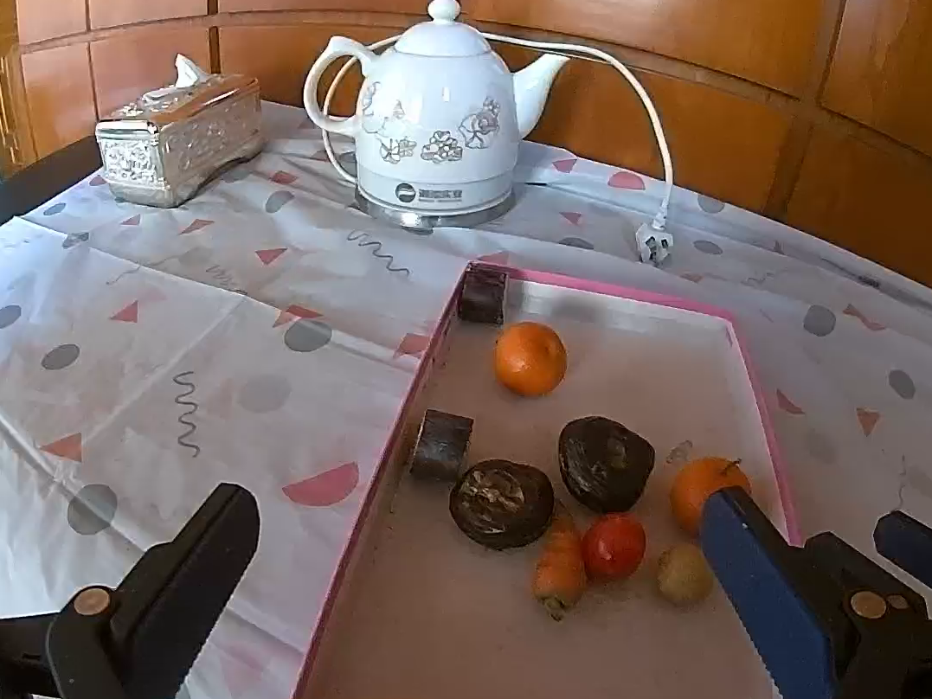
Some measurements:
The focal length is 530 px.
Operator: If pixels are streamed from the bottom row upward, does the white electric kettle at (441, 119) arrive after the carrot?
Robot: yes
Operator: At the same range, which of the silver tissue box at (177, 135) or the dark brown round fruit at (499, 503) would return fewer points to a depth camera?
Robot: the dark brown round fruit
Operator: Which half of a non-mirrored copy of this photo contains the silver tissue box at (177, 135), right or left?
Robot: left
